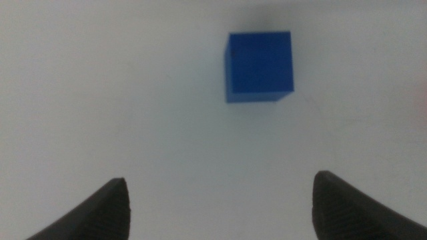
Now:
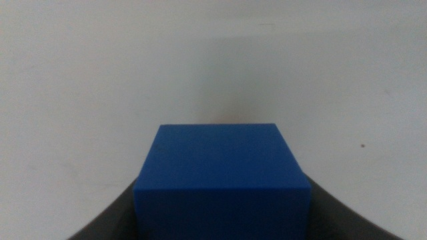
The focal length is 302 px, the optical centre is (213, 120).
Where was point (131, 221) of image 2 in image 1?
on the gripper
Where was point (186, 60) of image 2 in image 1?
out of view
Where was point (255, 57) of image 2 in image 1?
out of view
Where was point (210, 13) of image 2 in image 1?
out of view
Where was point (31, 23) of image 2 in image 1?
out of view
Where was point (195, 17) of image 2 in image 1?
out of view
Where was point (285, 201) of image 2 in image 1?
on the gripper
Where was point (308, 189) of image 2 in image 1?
on the gripper
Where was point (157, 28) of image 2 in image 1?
out of view
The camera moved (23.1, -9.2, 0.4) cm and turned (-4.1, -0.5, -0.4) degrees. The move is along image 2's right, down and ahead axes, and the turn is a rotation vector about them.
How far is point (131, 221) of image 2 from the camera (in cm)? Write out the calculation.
In image 1: it moves with the camera, so can't triangulate
Estimated depth ≈ 9.0 cm
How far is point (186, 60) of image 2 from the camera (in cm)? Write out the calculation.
In image 1: out of view, so can't triangulate
Estimated depth ≈ 29.9 cm
